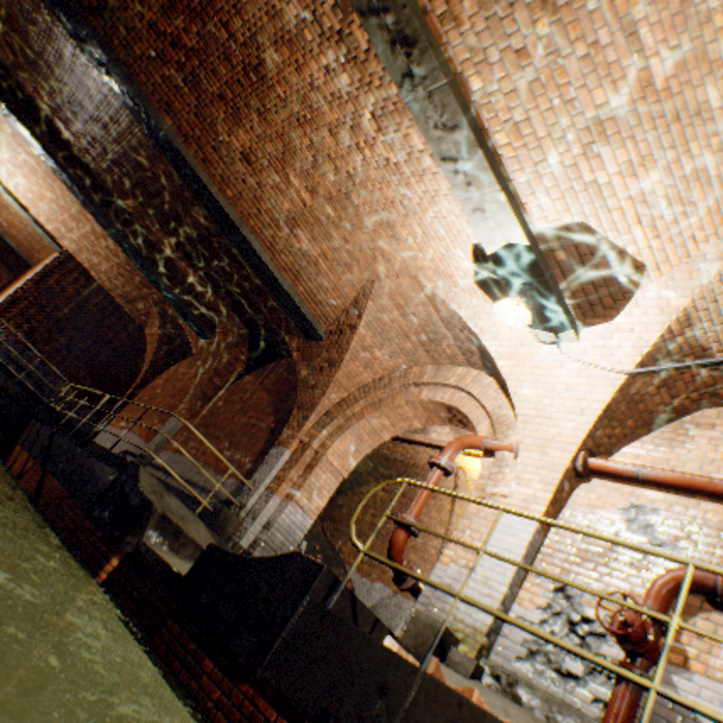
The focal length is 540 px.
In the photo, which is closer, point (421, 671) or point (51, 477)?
point (421, 671)

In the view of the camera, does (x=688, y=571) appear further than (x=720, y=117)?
No

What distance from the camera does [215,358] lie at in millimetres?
14165

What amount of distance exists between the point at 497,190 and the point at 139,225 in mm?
9349

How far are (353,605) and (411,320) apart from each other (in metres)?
5.36

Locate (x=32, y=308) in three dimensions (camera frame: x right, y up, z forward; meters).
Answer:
(-10.14, 1.66, 15.49)

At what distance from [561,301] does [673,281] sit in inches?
44.1

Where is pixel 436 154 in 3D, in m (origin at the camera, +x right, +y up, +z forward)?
(0.80, 2.29, 5.94)

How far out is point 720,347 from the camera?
251 inches

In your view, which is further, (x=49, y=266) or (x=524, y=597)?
(x=49, y=266)

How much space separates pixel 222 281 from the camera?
40.6 feet

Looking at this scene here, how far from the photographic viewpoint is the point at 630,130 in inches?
203

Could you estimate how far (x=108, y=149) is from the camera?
10630mm

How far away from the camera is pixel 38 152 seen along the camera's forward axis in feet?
37.9

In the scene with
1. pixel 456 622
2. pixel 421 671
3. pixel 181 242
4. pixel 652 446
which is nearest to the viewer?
pixel 421 671

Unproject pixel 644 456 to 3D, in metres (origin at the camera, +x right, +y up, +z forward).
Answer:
(3.20, -1.06, 6.75)

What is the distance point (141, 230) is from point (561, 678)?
11606 mm

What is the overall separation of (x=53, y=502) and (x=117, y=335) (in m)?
9.28

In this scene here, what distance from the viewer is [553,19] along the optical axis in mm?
4697

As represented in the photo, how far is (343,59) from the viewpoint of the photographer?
5.96 metres

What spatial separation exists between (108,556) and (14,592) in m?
2.03

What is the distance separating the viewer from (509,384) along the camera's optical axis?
305 inches

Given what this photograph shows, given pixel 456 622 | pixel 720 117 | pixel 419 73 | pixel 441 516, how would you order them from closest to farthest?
pixel 720 117
pixel 419 73
pixel 456 622
pixel 441 516
